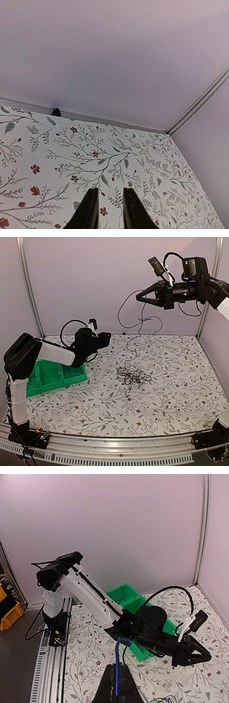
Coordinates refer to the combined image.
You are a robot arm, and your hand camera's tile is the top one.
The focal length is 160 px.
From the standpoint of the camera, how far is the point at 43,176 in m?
0.241

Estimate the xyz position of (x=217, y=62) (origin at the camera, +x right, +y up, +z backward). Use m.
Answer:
(0.401, 0.201, -0.524)

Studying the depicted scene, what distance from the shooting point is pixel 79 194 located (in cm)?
25.9

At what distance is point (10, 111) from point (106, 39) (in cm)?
24.7

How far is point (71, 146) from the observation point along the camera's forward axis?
331 millimetres

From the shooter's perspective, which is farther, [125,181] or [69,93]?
[69,93]

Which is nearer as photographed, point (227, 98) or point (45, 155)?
point (45, 155)

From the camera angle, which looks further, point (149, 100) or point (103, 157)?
point (149, 100)

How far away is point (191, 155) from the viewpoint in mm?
677

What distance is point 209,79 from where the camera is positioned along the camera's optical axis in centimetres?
59.1

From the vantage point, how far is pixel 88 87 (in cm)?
39.2

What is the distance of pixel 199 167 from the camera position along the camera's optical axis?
634mm

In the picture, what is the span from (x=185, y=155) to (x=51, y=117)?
616 millimetres

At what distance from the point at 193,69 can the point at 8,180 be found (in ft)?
1.927

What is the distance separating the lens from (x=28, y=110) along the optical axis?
32.8 cm

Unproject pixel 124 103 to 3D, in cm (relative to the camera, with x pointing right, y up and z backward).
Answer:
(3.0, 3.2, -49.1)

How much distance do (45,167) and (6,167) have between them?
0.227 feet
